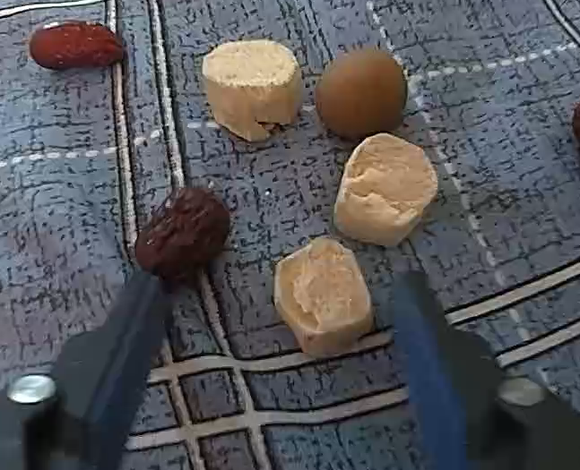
- distance from the dark wrinkled date at [182, 235] to the brown kiwi at [359, 92]: 2.3 inches
- the dark wrinkled date at [182, 235] depth estimate: 5.0 inches
- the brown kiwi at [359, 92] depth estimate: 5.4 inches
